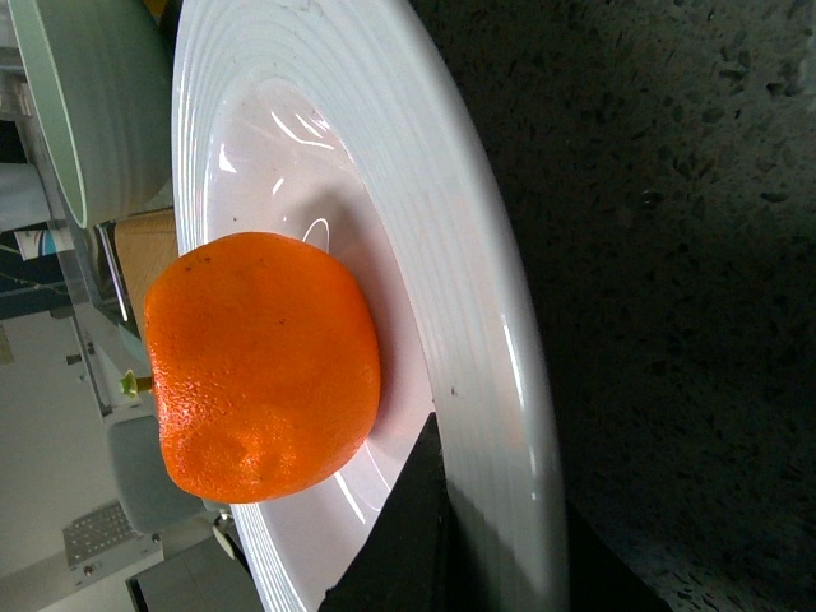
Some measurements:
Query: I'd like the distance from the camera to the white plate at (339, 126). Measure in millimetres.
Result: 83
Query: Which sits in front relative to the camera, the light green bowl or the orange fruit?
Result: orange fruit
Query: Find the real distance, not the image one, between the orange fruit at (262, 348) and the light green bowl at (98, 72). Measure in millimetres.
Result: 173
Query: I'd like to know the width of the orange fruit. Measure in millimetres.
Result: 56
